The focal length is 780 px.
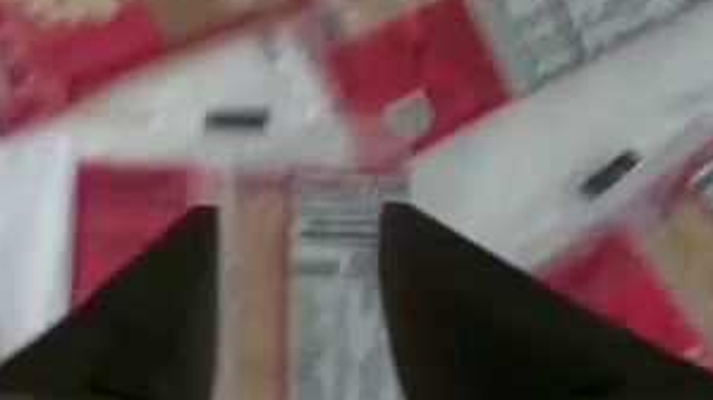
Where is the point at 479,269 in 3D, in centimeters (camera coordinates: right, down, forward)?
(1.3, 0.7, 8.7)

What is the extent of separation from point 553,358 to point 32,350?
4.4 cm

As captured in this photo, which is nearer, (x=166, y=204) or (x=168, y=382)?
(x=168, y=382)

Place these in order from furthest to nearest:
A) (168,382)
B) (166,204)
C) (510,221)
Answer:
1. (510,221)
2. (166,204)
3. (168,382)

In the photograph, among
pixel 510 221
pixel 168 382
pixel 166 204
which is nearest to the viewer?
pixel 168 382

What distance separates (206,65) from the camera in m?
0.25

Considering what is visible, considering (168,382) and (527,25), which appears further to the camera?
(527,25)

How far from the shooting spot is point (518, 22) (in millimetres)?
252

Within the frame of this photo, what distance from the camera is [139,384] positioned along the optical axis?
0.06 m

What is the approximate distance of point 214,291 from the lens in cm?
9.2

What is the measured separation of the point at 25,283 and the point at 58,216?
0.02m

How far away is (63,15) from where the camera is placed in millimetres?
225

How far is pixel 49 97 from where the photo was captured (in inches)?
8.94

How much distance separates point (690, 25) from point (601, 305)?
0.10 metres

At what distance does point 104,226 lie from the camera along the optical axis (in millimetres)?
235

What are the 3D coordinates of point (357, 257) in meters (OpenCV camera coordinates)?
(-0.001, 0.017, 0.244)

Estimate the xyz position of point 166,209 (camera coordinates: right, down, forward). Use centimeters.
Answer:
(-5.9, 0.3, 23.6)

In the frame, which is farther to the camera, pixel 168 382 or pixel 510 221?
pixel 510 221

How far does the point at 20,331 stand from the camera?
238mm

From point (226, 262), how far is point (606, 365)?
17.8 centimetres

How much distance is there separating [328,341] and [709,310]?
11.8cm

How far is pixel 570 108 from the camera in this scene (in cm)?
26.5

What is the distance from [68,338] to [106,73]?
0.581 feet
